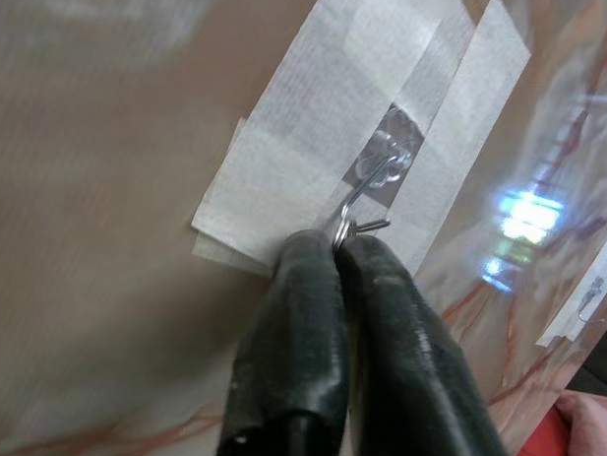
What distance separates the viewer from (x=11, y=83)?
63mm

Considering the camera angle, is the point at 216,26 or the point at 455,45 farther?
the point at 455,45

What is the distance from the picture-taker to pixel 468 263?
0.622ft

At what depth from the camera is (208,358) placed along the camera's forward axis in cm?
11.0

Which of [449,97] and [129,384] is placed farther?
[449,97]

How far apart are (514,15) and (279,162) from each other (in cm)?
9.6

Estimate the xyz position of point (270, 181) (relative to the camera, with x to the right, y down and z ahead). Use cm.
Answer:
(-0.9, -1.2, 10.0)

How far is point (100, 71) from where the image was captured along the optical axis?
70 mm

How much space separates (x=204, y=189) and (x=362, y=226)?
56mm

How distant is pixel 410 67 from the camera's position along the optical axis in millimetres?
111

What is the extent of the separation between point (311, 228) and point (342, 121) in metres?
0.031

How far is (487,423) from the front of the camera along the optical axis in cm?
6.2

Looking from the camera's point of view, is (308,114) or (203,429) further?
(203,429)

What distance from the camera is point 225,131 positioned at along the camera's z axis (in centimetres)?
8.8

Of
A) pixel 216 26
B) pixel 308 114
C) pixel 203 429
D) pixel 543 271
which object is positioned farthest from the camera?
pixel 543 271

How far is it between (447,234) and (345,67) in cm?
9.0

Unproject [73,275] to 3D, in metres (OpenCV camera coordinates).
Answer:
(-0.047, 0.010, 0.081)

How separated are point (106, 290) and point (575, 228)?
300 millimetres

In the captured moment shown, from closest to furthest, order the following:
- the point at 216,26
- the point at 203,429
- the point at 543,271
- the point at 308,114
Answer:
the point at 216,26, the point at 308,114, the point at 203,429, the point at 543,271

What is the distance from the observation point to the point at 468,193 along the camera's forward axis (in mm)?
158

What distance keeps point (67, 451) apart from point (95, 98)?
0.085m

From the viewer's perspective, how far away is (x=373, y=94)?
4.22 inches

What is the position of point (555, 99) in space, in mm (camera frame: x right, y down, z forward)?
(111, -56, 175)
